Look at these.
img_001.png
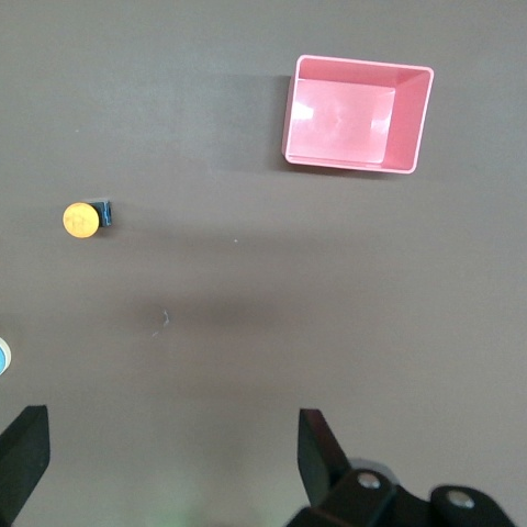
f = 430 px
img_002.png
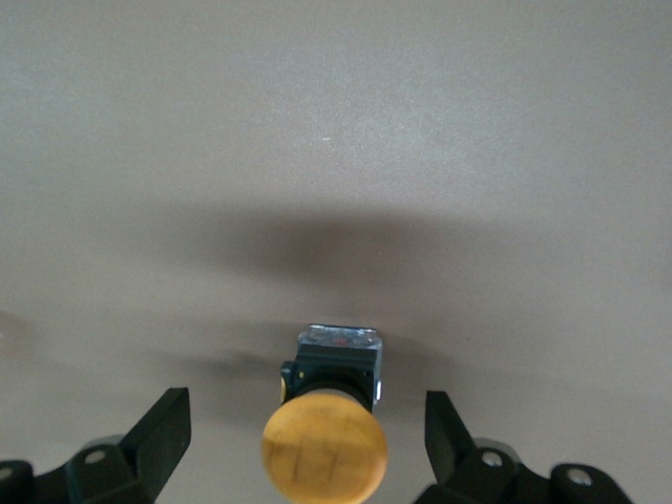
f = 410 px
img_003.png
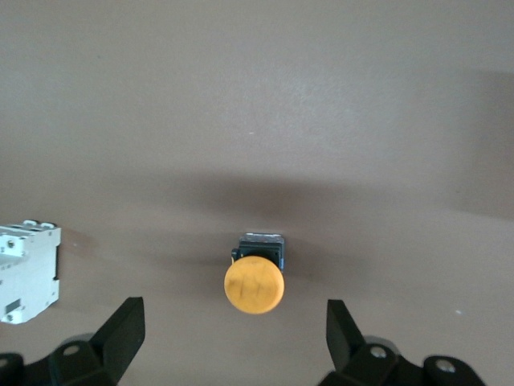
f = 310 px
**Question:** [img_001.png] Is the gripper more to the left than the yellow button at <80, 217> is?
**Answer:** No.

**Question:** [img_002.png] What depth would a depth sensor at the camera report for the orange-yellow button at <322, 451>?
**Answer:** I'd say 119 millimeters.

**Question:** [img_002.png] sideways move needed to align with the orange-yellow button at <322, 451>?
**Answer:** Something like 6 millimeters right.

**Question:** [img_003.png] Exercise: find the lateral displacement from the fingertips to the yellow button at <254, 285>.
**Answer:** Probably 8 millimeters right.

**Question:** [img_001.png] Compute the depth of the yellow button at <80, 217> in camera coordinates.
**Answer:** The depth is 463 millimeters.

